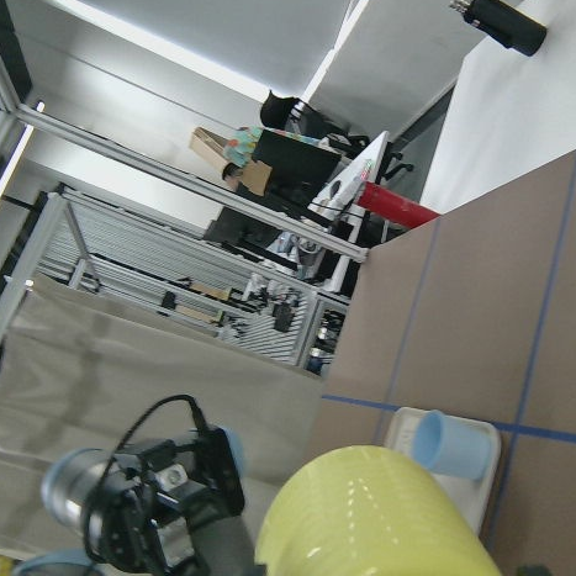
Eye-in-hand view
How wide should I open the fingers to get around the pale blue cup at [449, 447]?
I'd put it at 6.7 centimetres.
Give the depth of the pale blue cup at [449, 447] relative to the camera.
It's 70.0 centimetres away.
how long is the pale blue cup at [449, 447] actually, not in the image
Best guess, 10.0 centimetres.
